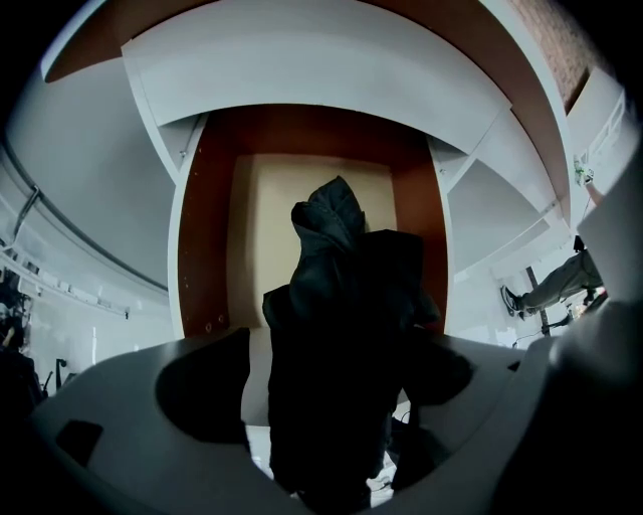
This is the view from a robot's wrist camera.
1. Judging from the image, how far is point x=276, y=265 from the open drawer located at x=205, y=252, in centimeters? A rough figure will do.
Close to 9 centimeters.
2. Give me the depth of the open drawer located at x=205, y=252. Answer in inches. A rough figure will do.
Approximately 6 inches.
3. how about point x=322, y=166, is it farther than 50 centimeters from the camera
no
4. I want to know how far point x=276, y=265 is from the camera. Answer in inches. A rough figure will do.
Somewhere near 8 inches.
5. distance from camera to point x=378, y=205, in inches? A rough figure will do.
Maybe 9 inches.
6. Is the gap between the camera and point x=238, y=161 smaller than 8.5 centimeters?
no
